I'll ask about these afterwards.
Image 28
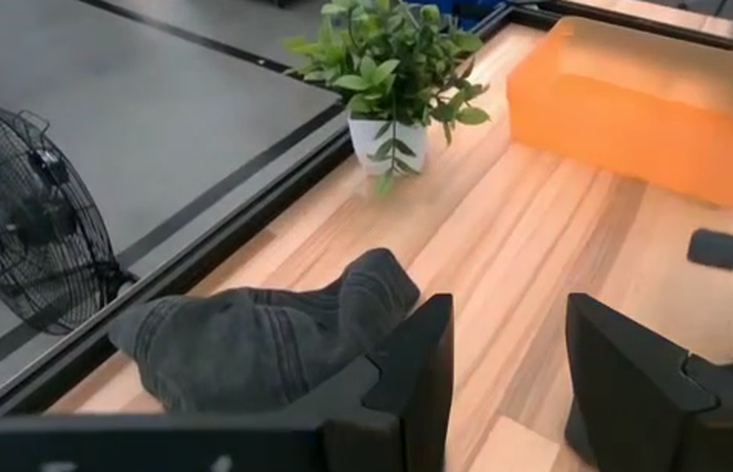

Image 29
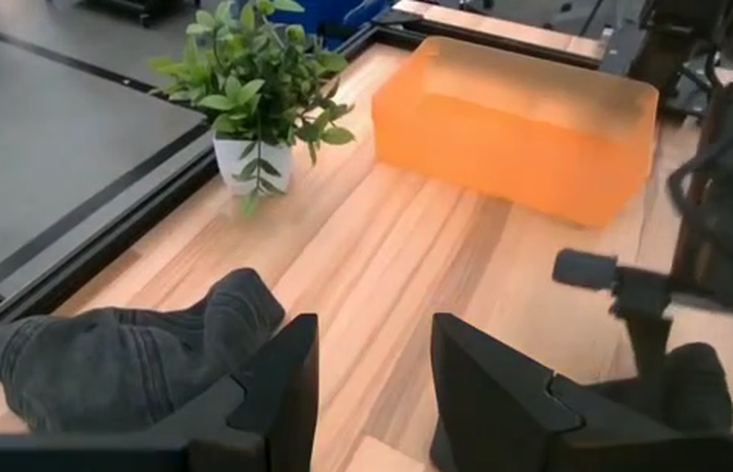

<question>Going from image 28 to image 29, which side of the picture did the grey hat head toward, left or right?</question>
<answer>left</answer>
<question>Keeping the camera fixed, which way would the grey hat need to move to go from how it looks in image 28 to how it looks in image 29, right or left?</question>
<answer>left</answer>
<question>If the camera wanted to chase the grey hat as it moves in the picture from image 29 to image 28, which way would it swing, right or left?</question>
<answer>right</answer>
